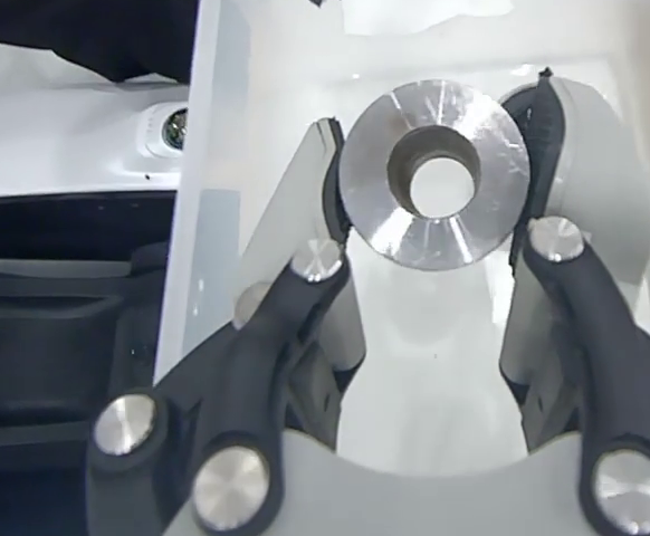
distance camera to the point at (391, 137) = 106 millimeters
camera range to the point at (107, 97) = 621 millimeters
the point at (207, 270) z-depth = 199 millimeters
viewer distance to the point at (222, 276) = 211 millimeters
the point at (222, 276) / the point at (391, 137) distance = 118 millimeters
